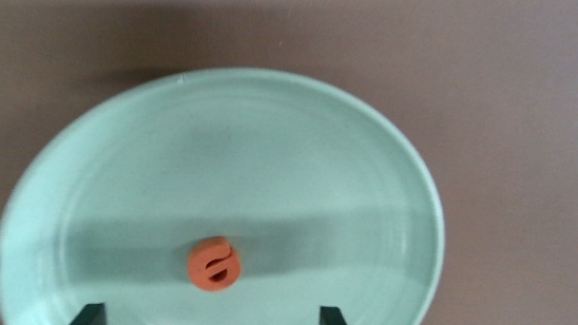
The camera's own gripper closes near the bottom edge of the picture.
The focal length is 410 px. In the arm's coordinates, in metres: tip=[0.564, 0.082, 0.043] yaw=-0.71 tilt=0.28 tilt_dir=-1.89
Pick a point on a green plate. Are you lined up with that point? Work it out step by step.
Green plate: pixel (269, 160)
Where the gripper would land: (212, 273)
Error right in the picture ≈ 0.028 m
Error up in the picture ≈ 0.052 m
Picture right, in the arm's axes = (cos(yaw), sin(yaw)) = (cos(-0.71), sin(-0.71)) = (0.758, -0.652)
Picture up, in the arm's axes = (-sin(yaw), cos(yaw)) = (0.652, 0.758)
Move = error right × picture right + error up × picture up = 0.028 × (0.758, -0.652) + 0.052 × (0.652, 0.758) = (0.055, 0.021) m
Target = tip + move = (0.564, 0.082) + (0.055, 0.021) = (0.619, 0.103) m
Distance to move = √(0.055² + 0.021²) = 0.059 m
Lined up (within 0.02 m)? 0.059 ≥ 0.02, so no
